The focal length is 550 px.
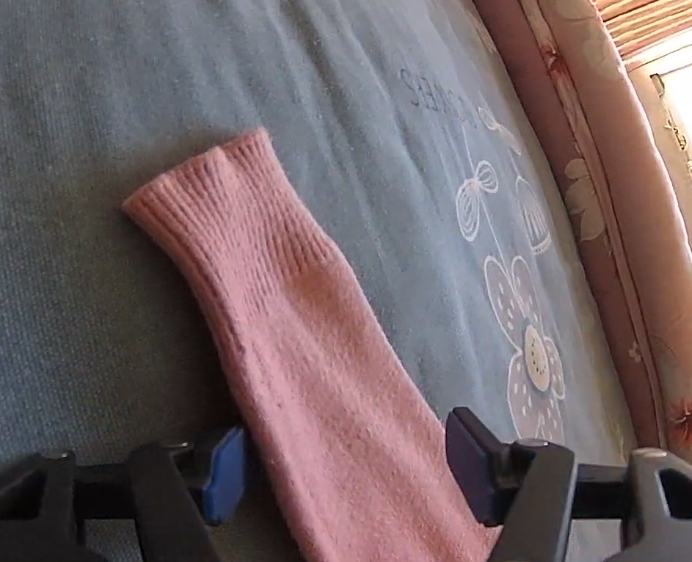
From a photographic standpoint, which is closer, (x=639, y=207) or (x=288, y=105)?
(x=288, y=105)

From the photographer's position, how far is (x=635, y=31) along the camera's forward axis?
6.299ft

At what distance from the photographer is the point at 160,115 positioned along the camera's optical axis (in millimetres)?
160

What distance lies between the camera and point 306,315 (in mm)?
186

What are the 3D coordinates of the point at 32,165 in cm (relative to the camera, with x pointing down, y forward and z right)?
(-2.9, 11.8, -7.8)

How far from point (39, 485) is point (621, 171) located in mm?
869

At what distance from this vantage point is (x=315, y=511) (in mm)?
152

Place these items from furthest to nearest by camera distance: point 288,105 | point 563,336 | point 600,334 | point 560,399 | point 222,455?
point 600,334, point 563,336, point 560,399, point 288,105, point 222,455

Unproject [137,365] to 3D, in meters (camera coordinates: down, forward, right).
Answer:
(0.021, 0.128, -0.052)

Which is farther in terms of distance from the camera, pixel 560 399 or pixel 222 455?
pixel 560 399

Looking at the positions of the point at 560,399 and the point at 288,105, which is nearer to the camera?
the point at 288,105

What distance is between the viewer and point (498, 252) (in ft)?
1.332

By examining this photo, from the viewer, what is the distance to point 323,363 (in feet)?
0.607

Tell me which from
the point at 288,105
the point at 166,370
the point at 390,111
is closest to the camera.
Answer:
the point at 166,370

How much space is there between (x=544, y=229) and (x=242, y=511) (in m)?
0.498

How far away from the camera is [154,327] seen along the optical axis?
0.136m

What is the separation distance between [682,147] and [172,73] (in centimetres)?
244.2

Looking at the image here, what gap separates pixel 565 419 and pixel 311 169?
327 mm

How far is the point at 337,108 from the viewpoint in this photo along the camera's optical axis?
0.259 meters

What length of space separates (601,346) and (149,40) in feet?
2.320

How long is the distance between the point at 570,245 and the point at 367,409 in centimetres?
62.9

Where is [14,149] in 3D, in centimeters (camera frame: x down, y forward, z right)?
(-3.3, 11.4, -8.2)

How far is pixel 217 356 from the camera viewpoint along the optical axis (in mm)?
150
